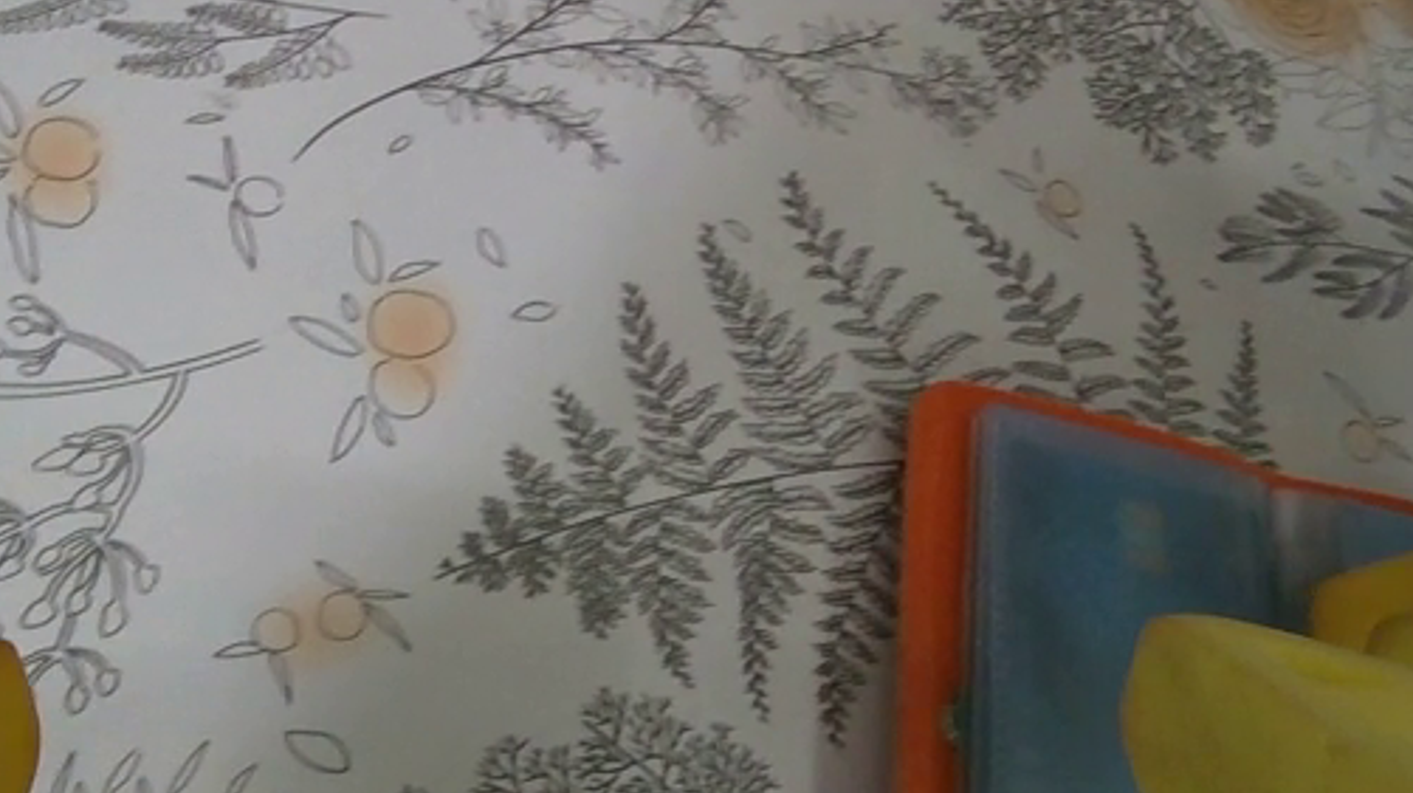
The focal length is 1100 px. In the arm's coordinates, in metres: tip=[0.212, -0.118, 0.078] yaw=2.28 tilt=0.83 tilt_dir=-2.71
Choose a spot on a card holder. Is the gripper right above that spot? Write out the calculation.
Card holder: at (1101, 531)
Spot straight below the gripper: (441, 680)
Offset right in the picture ≈ 0.097 m
Offset up in the picture ≈ 0.019 m
Picture right, in the arm's axes = (cos(yaw), sin(yaw)) = (cos(2.28), sin(2.28)) = (-0.651, 0.759)
Picture up, in the arm's axes = (-sin(yaw), cos(yaw)) = (-0.759, -0.651)
Move = offset right · picture right + offset up · picture up = 0.097 · (-0.651, 0.759) + 0.019 · (-0.759, -0.651) = (-0.078, 0.061) m
Target = tip + move = (0.212, -0.118) + (-0.078, 0.061) = (0.134, -0.057) m
Distance to move = √((-0.078)² + 0.061²) = 0.099 m
Lined up (within 0.02 m)? 0.099 ≥ 0.02, so no
